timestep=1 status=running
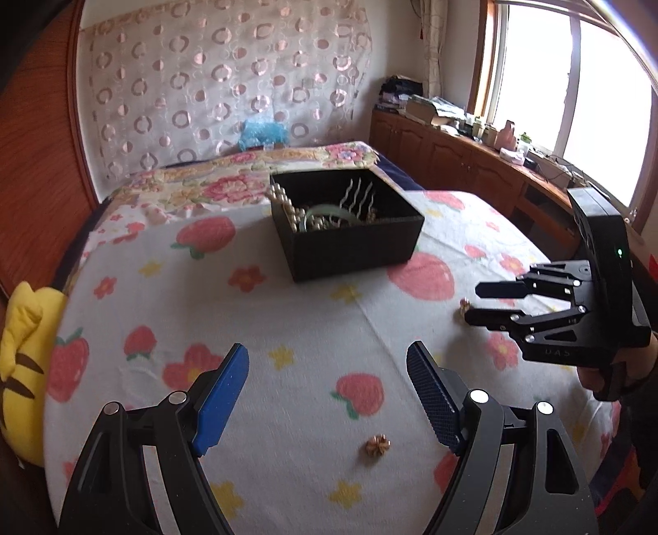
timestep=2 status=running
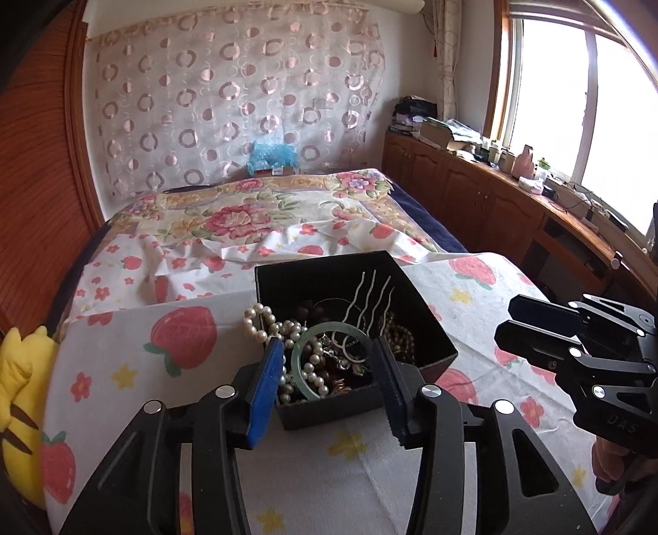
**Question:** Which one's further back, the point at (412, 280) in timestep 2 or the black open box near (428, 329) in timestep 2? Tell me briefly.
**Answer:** It would be the point at (412, 280) in timestep 2.

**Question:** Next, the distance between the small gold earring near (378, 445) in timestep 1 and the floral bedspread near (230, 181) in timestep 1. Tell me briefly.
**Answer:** About 44.7 in apart.

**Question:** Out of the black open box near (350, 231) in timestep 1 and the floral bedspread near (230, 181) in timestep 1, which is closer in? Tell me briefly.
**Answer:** The black open box is closest.

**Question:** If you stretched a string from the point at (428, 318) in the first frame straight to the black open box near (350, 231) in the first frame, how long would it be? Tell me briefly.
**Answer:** The distance is about 4.1 in.

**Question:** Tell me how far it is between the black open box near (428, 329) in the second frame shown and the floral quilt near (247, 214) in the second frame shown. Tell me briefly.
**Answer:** Looks like 37.4 in.

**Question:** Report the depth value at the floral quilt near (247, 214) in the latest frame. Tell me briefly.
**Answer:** Somewhere near 38.7 in.

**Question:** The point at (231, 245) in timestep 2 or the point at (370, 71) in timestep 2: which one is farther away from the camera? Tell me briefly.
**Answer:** the point at (370, 71) in timestep 2

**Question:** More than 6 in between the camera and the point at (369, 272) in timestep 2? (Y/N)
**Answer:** Y.

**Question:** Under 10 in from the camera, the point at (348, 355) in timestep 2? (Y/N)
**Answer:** Y.

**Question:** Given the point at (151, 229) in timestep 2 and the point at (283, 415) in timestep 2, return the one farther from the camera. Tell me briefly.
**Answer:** I think the point at (151, 229) in timestep 2.

